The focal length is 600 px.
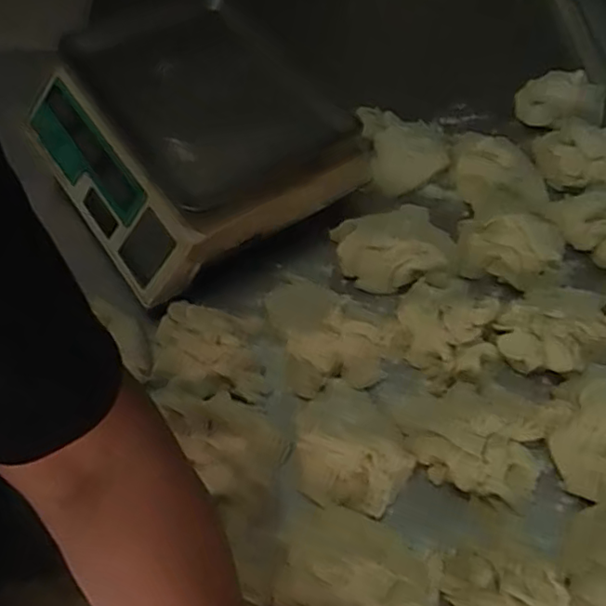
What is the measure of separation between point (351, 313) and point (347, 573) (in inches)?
10.45

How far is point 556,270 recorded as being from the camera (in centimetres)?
71.5

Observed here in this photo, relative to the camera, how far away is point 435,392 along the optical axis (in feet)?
2.164

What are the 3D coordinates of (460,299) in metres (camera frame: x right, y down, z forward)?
(0.176, -0.004, 0.658)

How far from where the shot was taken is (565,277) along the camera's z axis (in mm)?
717

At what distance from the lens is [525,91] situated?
86.0cm

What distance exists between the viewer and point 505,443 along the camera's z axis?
1.901ft

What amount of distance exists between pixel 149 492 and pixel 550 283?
1.813 feet

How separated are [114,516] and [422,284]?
1.515 ft

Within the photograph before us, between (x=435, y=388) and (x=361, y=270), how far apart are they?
0.168 m

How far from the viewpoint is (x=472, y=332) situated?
637 millimetres

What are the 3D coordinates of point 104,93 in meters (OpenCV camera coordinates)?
(-0.234, -0.247, 0.711)

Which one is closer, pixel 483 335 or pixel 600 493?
pixel 600 493

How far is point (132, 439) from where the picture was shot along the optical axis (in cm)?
33.1

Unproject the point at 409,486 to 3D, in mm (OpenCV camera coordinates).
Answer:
(111, 191, 618)

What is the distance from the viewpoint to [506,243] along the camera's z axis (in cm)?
70.5

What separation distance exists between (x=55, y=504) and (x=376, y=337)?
1.286 feet

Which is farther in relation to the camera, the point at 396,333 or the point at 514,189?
the point at 514,189

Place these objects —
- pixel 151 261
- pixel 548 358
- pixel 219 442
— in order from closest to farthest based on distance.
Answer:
1. pixel 219 442
2. pixel 548 358
3. pixel 151 261

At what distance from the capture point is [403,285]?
2.330 ft

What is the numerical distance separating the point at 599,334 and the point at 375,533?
1.085 ft

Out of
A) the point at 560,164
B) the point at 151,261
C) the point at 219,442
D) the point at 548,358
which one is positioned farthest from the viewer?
the point at 560,164

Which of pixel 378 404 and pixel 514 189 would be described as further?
pixel 514 189
